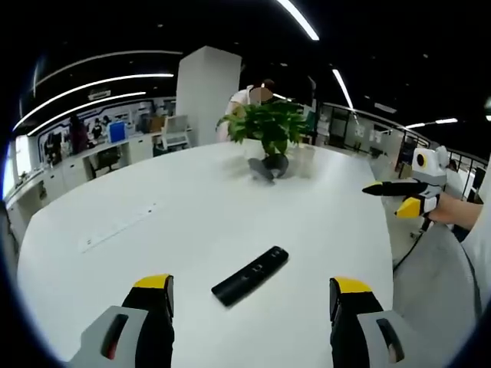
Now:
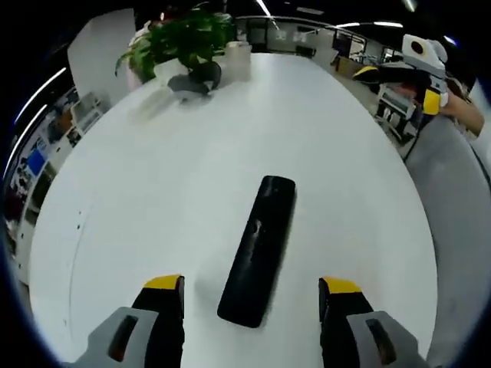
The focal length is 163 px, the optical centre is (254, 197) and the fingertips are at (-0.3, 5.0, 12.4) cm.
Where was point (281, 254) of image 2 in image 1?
[254, 287]
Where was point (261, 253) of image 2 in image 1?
[251, 280]
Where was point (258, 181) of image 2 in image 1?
[271, 247]
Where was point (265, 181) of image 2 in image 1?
[273, 248]
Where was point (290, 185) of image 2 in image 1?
[285, 255]
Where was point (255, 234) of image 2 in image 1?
[255, 269]
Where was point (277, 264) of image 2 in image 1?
[248, 290]
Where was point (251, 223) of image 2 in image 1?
[253, 264]
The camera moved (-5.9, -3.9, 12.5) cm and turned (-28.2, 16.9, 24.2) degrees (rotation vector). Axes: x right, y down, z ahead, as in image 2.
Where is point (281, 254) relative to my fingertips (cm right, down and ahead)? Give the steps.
Match in image 1: (254, 287)
Lens distortion: too large to triangulate
Estimated depth ≈ 13.6 cm
Right of the camera ≈ 2.4 cm
Down from the camera ≈ 5.0 cm
From the fingertips = (right, down, depth) - fingertips = (2.4, 5.0, 13.6) - (-0.3, 5.0, 12.4) = (2.7, 0.0, 1.2) cm
If I closed now, would that point be between the fingertips? maybe
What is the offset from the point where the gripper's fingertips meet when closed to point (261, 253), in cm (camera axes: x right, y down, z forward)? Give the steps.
Match in image 1: (251, 280)
Lens distortion: too large to triangulate
Estimated depth ≈ 13.1 cm
Right of the camera = (x - centre x) × depth / focal length = (261 - 254) × 13.1 / 163 = 0.6 cm
Down from the camera = (y - centre y) × depth / focal length = (253 - 197) × 13.1 / 163 = 4.5 cm
From the fingertips = (right, down, depth) - fingertips = (0.6, 4.5, 13.1) - (-0.3, 5.0, 12.4) = (0.9, -0.5, 0.7) cm
If I closed now, would that point be between the fingertips? maybe
